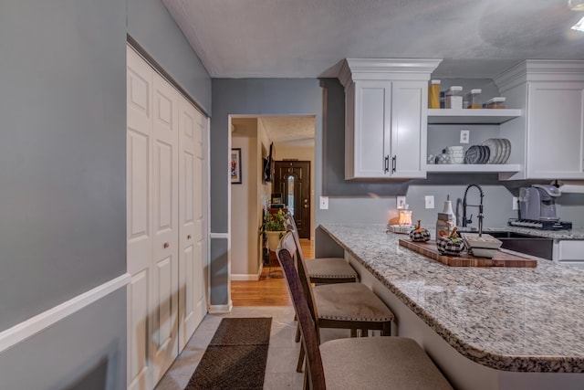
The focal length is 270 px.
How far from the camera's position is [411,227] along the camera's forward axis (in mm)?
2146

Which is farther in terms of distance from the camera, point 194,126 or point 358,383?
point 194,126

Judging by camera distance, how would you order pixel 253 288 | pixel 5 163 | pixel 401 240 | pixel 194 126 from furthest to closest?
pixel 253 288 > pixel 194 126 > pixel 401 240 > pixel 5 163

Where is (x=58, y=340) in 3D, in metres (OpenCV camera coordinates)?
(-0.72, 0.45, 0.82)

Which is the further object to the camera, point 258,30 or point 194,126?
point 194,126

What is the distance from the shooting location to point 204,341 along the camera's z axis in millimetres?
2148

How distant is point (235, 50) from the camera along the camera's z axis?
6.97ft

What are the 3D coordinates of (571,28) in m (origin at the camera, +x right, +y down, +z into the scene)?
(1.75, -1.04, 1.66)

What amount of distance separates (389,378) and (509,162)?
8.22 ft

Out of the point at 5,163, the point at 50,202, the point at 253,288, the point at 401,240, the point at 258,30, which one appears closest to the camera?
the point at 5,163

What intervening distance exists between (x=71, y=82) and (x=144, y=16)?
0.74 meters

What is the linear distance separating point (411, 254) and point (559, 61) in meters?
2.35

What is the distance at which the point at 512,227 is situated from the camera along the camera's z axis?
2418 mm

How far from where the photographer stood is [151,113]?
1548mm

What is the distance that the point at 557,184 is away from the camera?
95.4 inches

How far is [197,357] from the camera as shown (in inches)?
76.3

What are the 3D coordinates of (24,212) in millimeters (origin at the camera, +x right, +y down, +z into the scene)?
(-723, 47, 716)

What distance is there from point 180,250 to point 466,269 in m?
1.77

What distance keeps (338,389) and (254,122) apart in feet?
10.5

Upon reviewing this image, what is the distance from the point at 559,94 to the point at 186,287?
3.52 m

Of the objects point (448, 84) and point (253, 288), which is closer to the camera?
point (448, 84)

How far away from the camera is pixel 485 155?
2.46m

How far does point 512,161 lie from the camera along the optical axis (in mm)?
2418
